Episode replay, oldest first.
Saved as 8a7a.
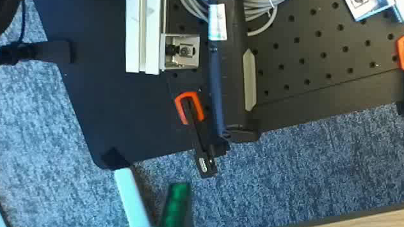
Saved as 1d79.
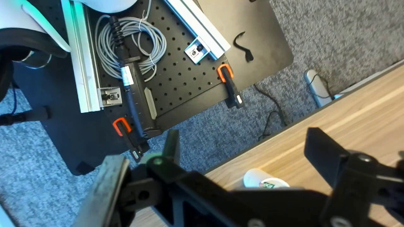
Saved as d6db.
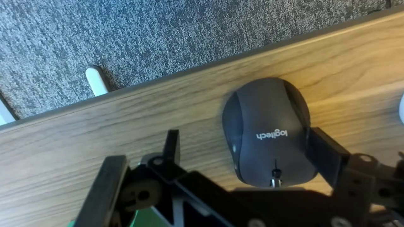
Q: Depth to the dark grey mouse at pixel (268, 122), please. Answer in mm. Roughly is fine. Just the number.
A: 159
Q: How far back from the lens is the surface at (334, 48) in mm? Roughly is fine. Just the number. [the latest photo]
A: 171
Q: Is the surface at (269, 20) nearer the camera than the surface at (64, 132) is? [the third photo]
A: No
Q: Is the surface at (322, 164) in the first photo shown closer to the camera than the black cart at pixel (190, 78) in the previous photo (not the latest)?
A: No
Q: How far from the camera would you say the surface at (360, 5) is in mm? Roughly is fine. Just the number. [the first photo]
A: 515
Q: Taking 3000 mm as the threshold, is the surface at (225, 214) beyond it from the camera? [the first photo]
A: No
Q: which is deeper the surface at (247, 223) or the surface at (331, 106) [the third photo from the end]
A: surface at (247, 223)
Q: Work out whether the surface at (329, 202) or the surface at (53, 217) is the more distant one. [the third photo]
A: surface at (53, 217)
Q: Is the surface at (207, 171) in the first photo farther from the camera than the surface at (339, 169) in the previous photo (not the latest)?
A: Yes
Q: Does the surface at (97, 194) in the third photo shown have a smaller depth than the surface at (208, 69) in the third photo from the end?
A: Yes
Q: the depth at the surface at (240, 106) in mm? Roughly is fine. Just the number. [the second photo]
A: 518
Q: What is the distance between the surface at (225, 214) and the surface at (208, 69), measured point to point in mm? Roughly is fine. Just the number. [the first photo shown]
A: 1007
